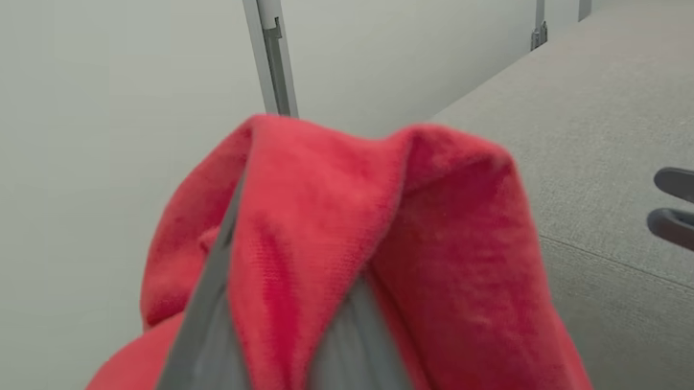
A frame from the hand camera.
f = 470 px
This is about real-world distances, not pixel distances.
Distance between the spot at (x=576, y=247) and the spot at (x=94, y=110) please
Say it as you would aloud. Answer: Fifty-three centimetres
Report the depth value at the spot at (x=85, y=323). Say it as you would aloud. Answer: Fifty-nine centimetres
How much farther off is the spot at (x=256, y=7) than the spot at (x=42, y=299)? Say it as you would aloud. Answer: Thirteen centimetres
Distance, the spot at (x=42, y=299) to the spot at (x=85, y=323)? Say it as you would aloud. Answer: Seven centimetres
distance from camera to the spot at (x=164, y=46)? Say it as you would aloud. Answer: Fifty-seven centimetres
